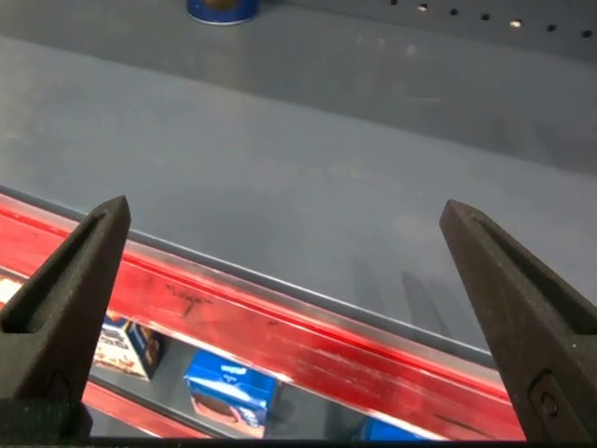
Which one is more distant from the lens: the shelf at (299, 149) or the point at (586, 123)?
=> the point at (586, 123)
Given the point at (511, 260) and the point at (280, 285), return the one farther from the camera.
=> the point at (280, 285)
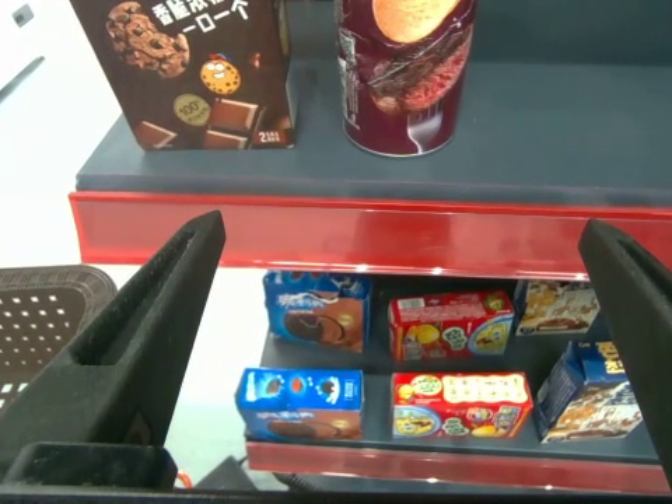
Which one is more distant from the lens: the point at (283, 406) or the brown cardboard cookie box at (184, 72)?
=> the point at (283, 406)
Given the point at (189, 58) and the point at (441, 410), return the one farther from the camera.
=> the point at (441, 410)
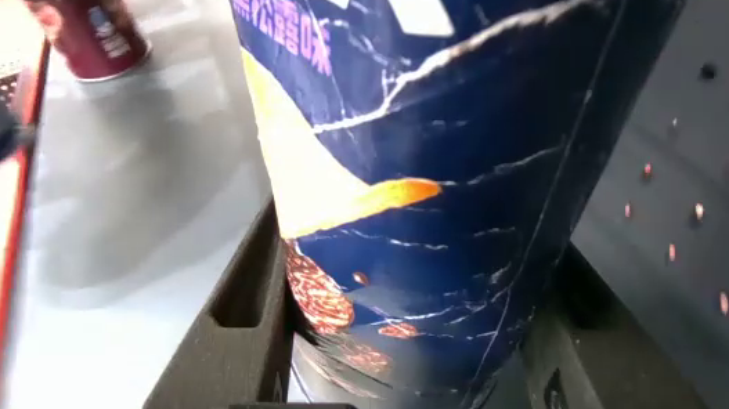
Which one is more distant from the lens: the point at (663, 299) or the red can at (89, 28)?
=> the red can at (89, 28)
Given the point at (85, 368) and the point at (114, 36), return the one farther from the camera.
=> the point at (114, 36)
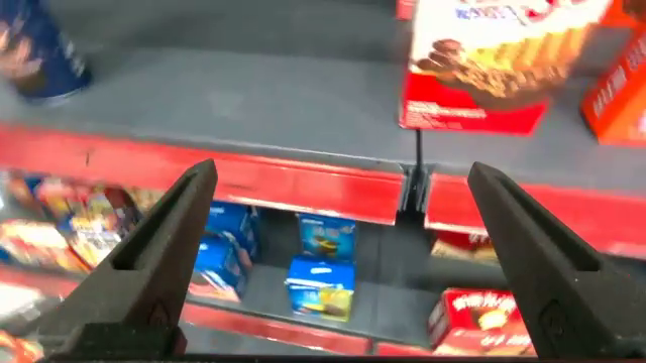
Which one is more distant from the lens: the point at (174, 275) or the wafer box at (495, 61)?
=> the wafer box at (495, 61)
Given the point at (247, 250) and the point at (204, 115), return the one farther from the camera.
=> the point at (247, 250)
